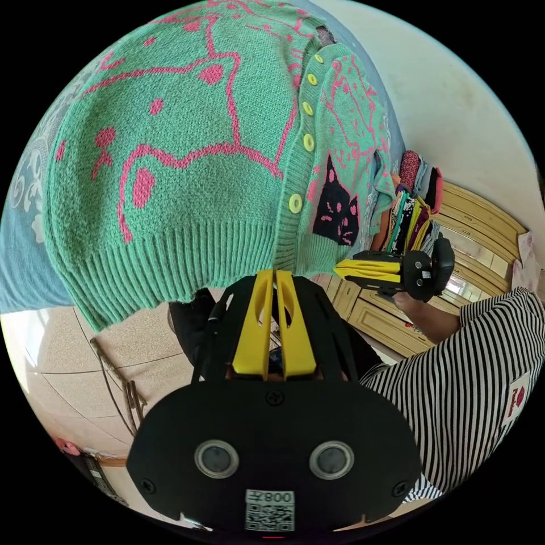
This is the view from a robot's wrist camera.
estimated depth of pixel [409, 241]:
60 cm.
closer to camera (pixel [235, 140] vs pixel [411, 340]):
Pixel [235, 140].
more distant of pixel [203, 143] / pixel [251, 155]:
Pixel [251, 155].
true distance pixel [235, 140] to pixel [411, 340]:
230 cm.
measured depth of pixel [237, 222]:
15 cm.
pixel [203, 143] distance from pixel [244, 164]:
5 cm.
